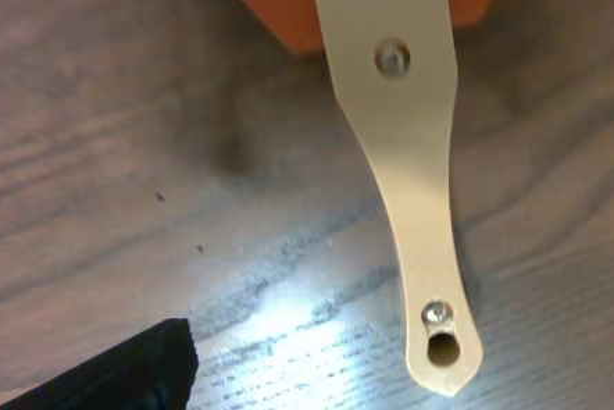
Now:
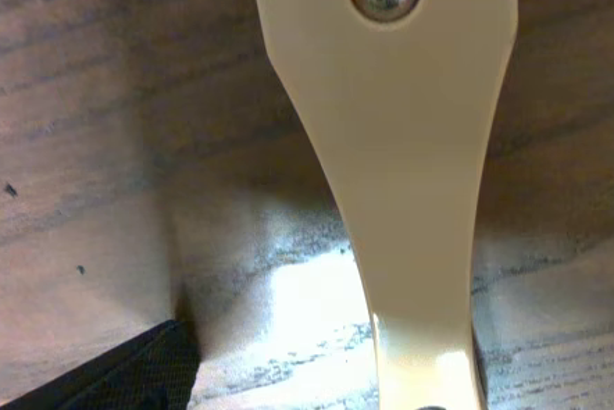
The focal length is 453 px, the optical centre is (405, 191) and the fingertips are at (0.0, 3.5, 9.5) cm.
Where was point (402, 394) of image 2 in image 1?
[415, 294]
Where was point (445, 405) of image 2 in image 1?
[444, 298]
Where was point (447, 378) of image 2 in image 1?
[445, 272]
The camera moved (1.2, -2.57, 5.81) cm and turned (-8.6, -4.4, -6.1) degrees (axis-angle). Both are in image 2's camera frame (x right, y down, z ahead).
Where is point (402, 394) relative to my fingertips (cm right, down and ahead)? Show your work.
Same point in image 1: (415, 294)
Lens distortion: small
Without the rotation = (415, 294) rotated by (8.6, 4.4, 6.1) degrees = (442, 227)
Shift in y = 227 − 394 = -167 px
Pixels from centre = 227 − 191 = 36 px
Depth = (focal length × move down − pixels from centre × move ahead) ÷ shift = (453 × (-2.57) − 36 × 5.81) ÷ (-167) = (-1164.21 − 209.16) ÷ (-167) = -1373.37 ÷ (-167) = 8.2 cm
Right of the camera = (x − centre x) × depth ÷ focal length = (402 − 405) × 8.2 ÷ 453 = -0.1 cm
Down from the camera = (y − centre y) × depth ÷ focal length = (394 − 191) × 8.2 ÷ 453 = 3.7 cm
From the fingertips = (right, down, depth) − fingertips = (-0.1, 3.7, 8.2) − (0.0, 3.5, 9.5) = (-0.1, 0.2, -1.3) cm
Is that point where the fingertips would close? yes
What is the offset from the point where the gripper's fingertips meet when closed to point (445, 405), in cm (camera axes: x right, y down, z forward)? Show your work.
Same point in image 1: (444, 298)
Lens distortion: small
Without the rotation = (444, 298) rotated by (8.6, 4.4, 6.1) degrees = (470, 234)
Shift in y = 234 − 405 = -171 px
Pixels from centre = 234 − 191 = 43 px
Depth = (focal length × move down − pixels from centre × move ahead) ÷ shift = (453 × (-2.57) − 43 × 5.81) ÷ (-171) = (-1164.21 − 249.83) ÷ (-171) = -1414.04 ÷ (-171) = 8.3 cm
Right of the camera = (x − centre x) × depth ÷ focal length = (445 − 405) × 8.3 ÷ 453 = 0.7 cm
Down from the camera = (y − centre y) × depth ÷ focal length = (405 − 191) × 8.3 ÷ 453 = 3.9 cm
From the fingertips = (right, down, depth) − fingertips = (0.7, 3.9, 8.3) − (0.0, 3.5, 9.5) = (0.7, 0.4, -1.2) cm
Is that point where the fingertips would close? yes
